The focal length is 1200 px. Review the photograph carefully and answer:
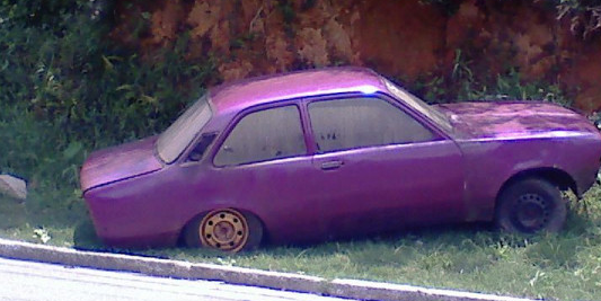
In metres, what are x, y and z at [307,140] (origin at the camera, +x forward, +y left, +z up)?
(10.24, -0.06, 0.09)

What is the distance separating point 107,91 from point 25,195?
2.13 meters

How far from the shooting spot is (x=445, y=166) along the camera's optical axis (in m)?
10.0

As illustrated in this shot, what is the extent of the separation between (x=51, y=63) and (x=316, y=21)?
3.25 metres

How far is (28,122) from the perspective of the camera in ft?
46.3

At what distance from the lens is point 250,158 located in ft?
33.7

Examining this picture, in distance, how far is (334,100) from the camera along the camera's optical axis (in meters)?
10.3

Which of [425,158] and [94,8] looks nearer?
[425,158]

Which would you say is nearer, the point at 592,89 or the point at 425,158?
the point at 425,158

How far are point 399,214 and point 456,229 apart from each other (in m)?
0.66

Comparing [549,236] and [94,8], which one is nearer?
[549,236]

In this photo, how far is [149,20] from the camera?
14.7m

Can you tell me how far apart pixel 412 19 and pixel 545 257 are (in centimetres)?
504

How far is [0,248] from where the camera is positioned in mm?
10850

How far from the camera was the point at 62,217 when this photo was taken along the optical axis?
1179 cm

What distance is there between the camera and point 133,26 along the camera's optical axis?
48.6ft

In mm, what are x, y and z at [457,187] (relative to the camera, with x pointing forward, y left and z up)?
(10077, -1322, -314)

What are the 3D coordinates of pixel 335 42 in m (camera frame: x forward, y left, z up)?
(14.28, -0.42, 1.29)

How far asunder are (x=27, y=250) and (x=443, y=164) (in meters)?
3.75

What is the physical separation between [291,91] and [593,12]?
3.91m

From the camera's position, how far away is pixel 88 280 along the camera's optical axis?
9.90 m
